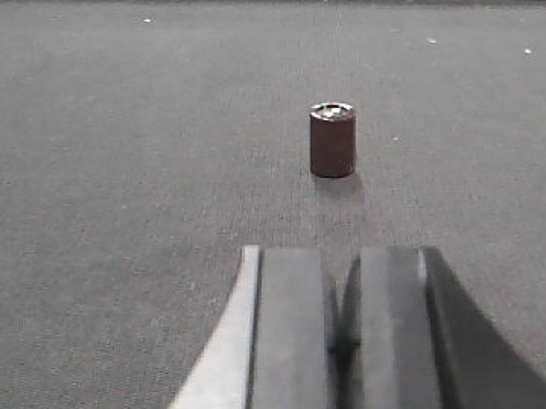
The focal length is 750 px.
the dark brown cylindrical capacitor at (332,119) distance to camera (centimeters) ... 47.4
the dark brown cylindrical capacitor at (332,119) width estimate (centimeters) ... 2.8
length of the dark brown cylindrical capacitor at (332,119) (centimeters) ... 4.9
